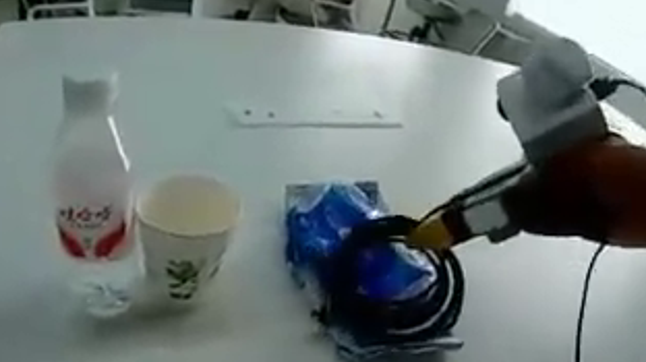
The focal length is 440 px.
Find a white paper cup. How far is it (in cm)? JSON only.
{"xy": [189, 214], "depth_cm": 31.0}
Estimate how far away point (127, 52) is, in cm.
69.9
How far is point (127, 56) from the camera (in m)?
0.681
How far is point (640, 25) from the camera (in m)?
1.970
